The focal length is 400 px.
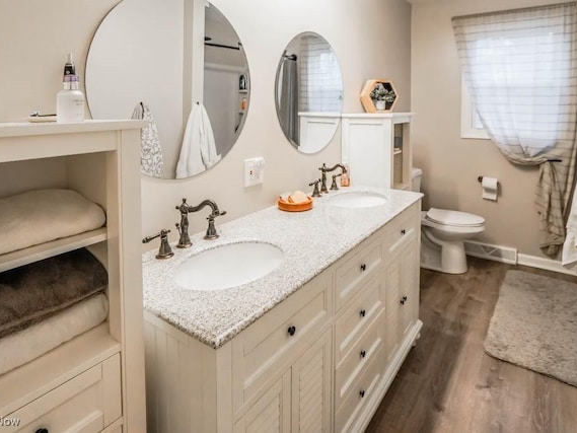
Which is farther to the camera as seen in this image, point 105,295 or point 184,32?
point 184,32

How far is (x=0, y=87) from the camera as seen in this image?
96 cm

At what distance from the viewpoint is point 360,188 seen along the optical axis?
2483mm

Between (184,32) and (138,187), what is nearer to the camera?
(138,187)

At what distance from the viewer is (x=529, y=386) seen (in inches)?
77.5

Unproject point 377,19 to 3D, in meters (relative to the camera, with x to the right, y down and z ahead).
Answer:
(0.67, -1.47, 3.00)

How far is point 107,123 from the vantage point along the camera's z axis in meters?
0.81

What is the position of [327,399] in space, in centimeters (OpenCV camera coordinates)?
(13, 62, 137)

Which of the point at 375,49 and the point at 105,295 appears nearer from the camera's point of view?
the point at 105,295

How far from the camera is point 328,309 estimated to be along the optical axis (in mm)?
1332

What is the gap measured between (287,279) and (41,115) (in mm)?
783

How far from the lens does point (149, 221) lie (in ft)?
4.56

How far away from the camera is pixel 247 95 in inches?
69.9

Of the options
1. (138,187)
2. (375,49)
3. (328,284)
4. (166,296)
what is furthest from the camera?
(375,49)

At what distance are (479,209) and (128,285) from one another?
11.2 ft

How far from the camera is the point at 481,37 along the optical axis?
3334 millimetres

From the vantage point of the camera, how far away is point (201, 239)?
1.51 metres

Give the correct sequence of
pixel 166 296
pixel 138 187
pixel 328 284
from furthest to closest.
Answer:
pixel 328 284, pixel 166 296, pixel 138 187

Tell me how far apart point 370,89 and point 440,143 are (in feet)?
4.18

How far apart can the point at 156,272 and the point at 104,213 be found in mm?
359

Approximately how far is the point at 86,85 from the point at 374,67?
235 cm

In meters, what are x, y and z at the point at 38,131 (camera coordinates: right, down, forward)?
(-0.44, -0.15, 0.70)

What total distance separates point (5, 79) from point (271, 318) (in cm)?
88
